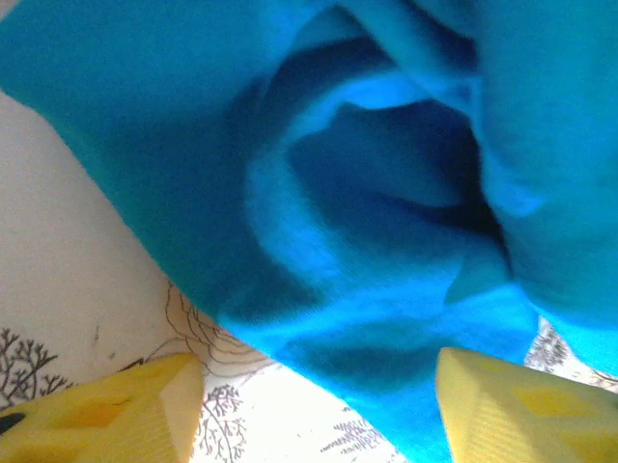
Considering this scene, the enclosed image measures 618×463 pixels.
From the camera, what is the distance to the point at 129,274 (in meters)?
0.088

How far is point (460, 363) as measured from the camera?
0.263 feet

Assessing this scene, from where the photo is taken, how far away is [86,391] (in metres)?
0.073

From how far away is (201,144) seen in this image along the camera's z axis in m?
0.084

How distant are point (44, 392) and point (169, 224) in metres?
0.046

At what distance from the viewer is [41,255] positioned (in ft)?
0.263

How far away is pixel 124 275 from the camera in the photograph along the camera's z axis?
8.7 cm

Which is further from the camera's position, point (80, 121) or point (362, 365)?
point (362, 365)

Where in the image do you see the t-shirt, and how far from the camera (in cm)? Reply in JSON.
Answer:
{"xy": [367, 193], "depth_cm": 9.4}

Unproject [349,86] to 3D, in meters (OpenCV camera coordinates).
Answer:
(0.008, -0.033, 0.084)

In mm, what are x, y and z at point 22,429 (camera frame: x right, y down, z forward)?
(-47, 32, 60)

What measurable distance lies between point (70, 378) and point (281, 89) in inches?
3.19

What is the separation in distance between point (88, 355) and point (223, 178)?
51 millimetres

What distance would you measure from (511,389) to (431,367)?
3.8 cm

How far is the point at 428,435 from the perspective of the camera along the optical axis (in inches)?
4.43

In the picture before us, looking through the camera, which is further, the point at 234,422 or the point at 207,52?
the point at 234,422

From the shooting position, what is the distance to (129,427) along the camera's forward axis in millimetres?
61
